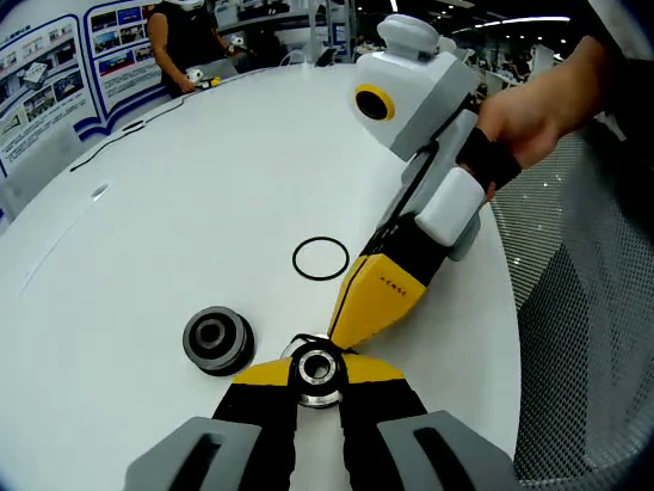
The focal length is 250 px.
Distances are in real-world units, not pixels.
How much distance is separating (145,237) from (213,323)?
0.541 ft

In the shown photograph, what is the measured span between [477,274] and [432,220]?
0.121 meters

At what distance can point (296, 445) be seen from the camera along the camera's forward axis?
0.343 feet

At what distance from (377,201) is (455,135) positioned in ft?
0.481

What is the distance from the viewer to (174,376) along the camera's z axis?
0.417 feet

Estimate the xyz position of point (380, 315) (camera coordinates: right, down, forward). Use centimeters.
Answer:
(2.4, 3.1, 10.7)

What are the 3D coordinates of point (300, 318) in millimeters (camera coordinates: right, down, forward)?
(-17, 48, 161)

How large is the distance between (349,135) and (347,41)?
3.571 m

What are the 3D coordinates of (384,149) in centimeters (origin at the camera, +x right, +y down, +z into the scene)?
(8.3, -13.3, 33.2)

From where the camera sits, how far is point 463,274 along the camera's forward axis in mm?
181

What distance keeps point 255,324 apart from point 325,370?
0.185ft

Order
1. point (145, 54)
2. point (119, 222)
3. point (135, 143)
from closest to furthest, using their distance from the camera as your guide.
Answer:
point (119, 222), point (135, 143), point (145, 54)

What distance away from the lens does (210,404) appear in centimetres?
11.8

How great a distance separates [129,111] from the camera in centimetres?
149.7

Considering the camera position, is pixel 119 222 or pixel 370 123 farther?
pixel 119 222

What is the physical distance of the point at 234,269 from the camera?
0.627 ft

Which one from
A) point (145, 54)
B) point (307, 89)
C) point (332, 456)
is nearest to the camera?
point (332, 456)

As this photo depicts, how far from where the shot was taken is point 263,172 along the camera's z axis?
0.968 feet

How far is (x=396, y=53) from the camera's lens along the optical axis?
11.8cm

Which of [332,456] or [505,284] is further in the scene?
[505,284]

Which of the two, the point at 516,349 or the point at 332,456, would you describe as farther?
the point at 516,349

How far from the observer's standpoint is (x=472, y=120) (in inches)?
3.82

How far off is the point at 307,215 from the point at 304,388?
156 mm
